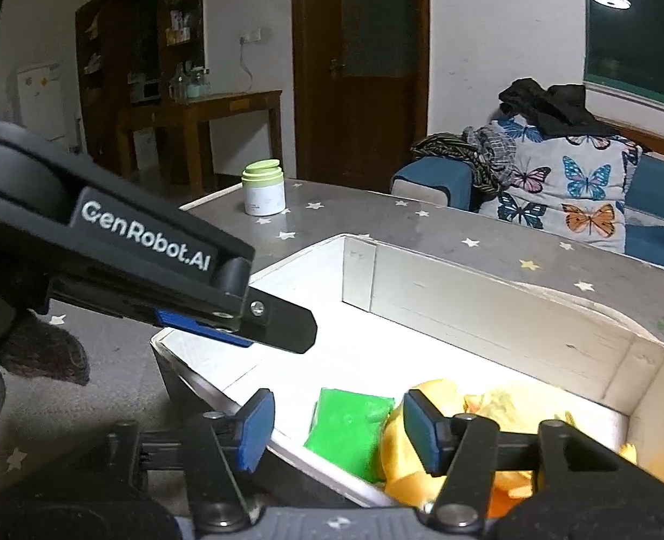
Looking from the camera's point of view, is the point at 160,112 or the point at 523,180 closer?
the point at 523,180

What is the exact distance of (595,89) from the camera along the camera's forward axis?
1794 mm

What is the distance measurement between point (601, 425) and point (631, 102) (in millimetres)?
2379

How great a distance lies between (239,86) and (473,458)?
2874 mm

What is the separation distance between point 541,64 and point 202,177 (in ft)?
6.060

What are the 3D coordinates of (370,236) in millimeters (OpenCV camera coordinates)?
(49, -43, 517)

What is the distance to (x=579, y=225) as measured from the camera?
130.3cm

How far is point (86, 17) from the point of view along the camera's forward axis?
10.287 feet

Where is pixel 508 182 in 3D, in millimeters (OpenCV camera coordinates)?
(686, -352, 1445)

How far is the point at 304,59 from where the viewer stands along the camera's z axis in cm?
220.2

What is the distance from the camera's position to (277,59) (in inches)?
90.53

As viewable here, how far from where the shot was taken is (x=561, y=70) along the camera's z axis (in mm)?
1511

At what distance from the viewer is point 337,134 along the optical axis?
8.409 feet

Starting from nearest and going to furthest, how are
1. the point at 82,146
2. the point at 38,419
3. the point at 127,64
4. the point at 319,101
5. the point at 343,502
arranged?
the point at 343,502
the point at 38,419
the point at 319,101
the point at 127,64
the point at 82,146

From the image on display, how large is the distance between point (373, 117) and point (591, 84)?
1.376 meters

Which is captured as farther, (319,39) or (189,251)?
(319,39)

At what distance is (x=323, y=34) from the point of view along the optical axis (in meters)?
2.218

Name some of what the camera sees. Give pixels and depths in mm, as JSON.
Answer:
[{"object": "white cardboard box", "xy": [501, 305], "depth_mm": 273}, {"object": "green packet", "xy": [350, 432], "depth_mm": 208}, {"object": "green lid", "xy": [264, 171], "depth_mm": 569}]
